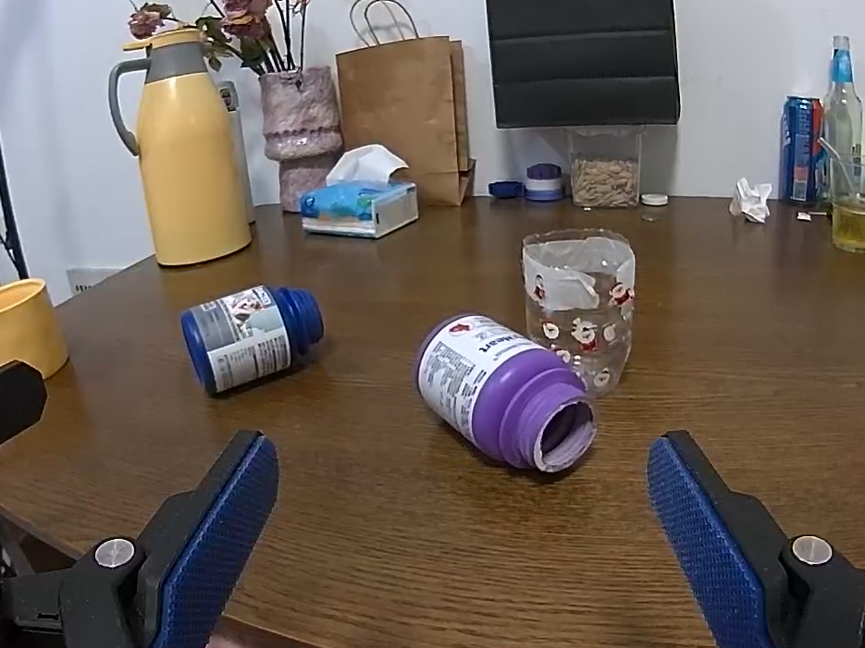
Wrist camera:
Q: Compute the real length of the purple-capped jar @ (510, 394). I need it in metres. A rough figure will do. Format: JSON
A: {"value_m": 0.10}
Q: The purple-capped jar @ (510, 394) — how wide is it in reality (metres)? A rough figure will do. Format: JSON
A: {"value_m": 0.06}
Q: Distance of the yellow mug @ (11, 323) from the lens (metres)? A rough figure will do. Format: JSON
A: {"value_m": 0.37}
Q: Which is nearer in depth, the purple-capped jar @ (510, 394) or the cup @ (859, 185)? Format: JSON
A: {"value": "purple-capped jar"}
